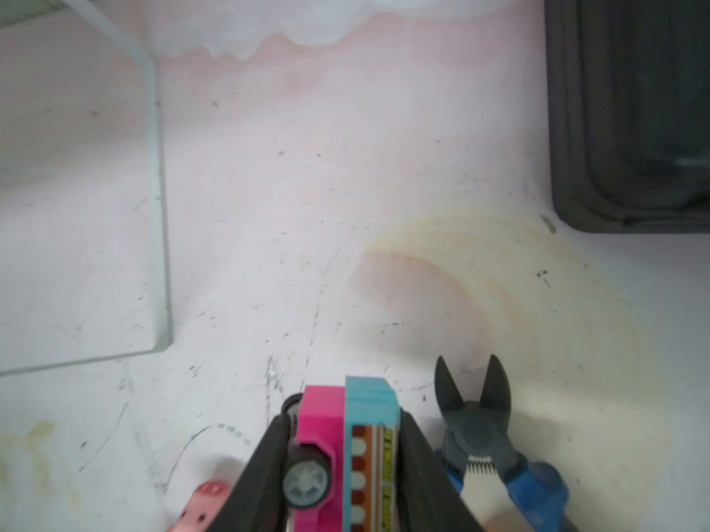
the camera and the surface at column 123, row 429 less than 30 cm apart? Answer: Yes
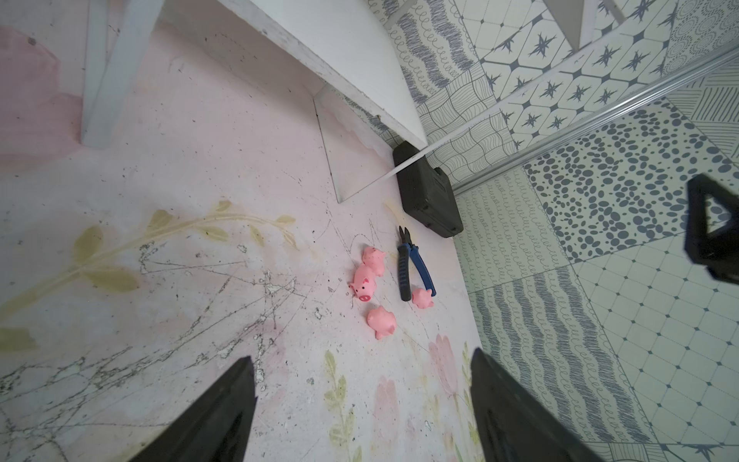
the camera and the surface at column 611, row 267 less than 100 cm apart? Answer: Yes
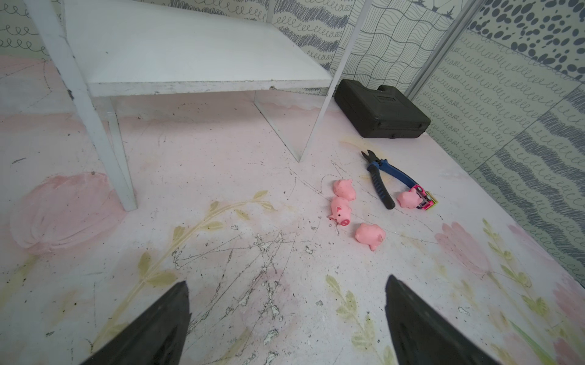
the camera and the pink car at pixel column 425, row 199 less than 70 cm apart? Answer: Yes
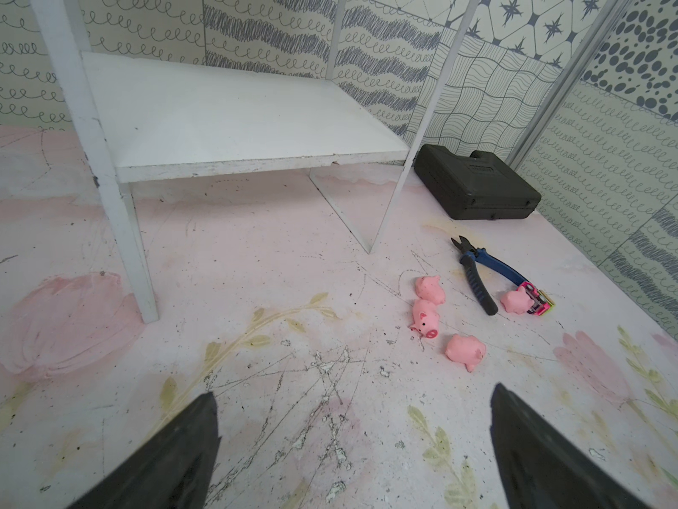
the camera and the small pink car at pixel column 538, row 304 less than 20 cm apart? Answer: No
